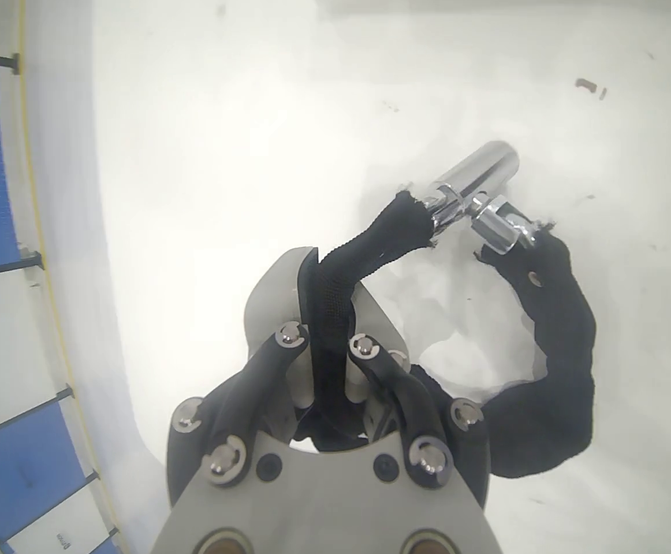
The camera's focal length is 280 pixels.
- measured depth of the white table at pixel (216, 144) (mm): 193
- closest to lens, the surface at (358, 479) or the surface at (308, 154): surface at (358, 479)
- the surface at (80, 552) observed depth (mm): 2925
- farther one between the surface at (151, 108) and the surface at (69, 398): surface at (69, 398)
